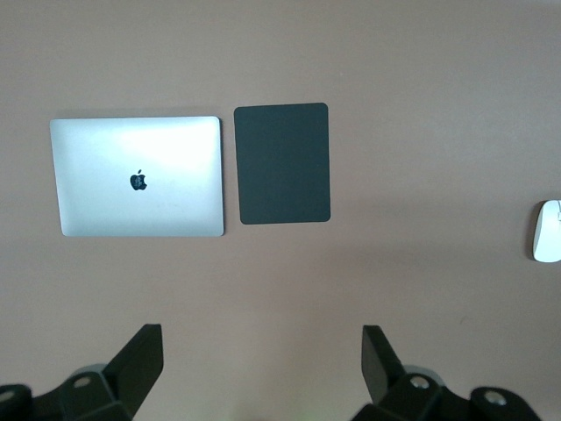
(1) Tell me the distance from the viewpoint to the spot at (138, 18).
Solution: 57.3cm
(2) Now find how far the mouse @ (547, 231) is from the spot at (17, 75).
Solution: 96.9cm
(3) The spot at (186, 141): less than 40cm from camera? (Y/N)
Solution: N
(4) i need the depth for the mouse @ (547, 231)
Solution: 59.1cm
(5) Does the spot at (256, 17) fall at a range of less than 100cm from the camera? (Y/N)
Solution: Y
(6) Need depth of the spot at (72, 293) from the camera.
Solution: 65.3cm
